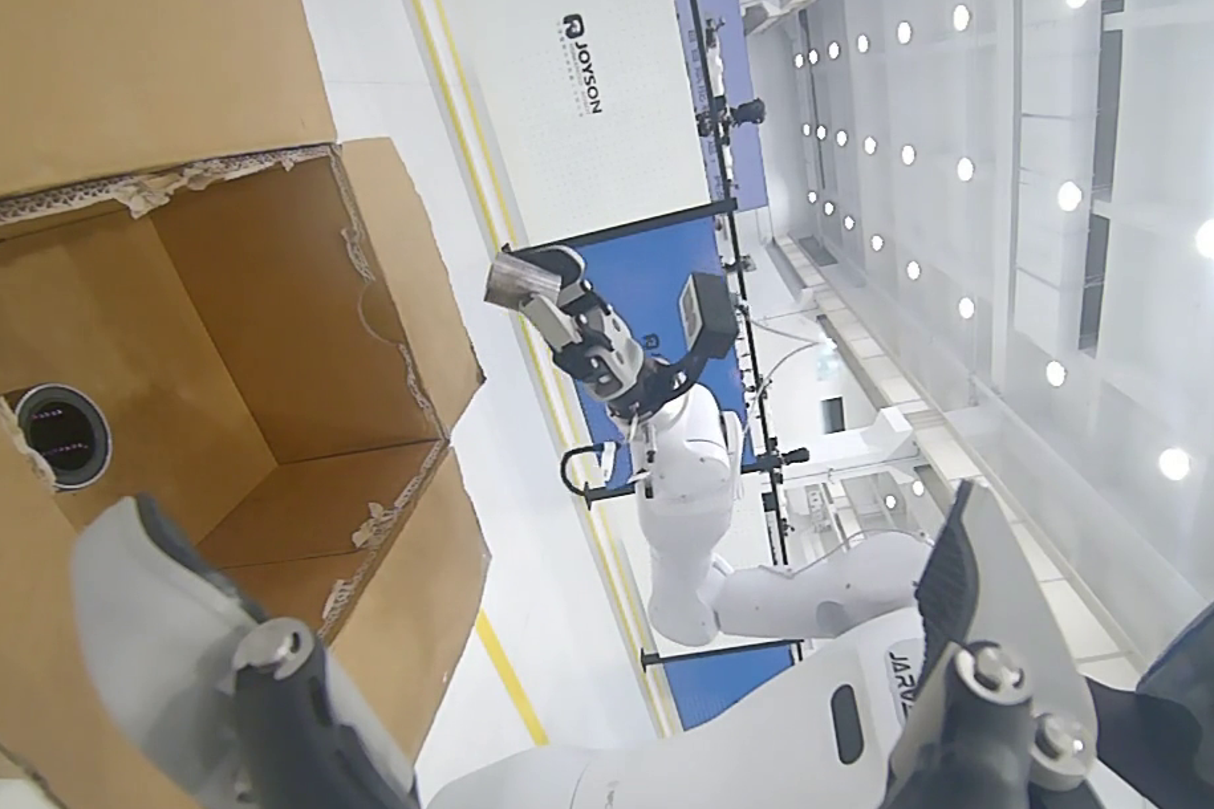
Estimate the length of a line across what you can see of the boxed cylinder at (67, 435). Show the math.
True size ≈ 5.1 cm
Edge pixels: (44, 384), (90, 485)
Size in the image = √((90 - 44)² + (485 - 384)²) = 111 px
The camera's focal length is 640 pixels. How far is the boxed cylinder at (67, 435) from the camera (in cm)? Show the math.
Distance from the camera = focal length · true size / size in the image = 640 · 5.1 / 111 = 29.4 cm
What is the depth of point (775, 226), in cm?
834.5
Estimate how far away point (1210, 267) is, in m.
4.383
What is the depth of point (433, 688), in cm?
42.7
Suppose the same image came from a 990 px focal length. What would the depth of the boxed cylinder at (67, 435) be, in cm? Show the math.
Distance from the camera = focal length · true size / size in the image = 990 · 5.1 / 111 = 45.5 cm
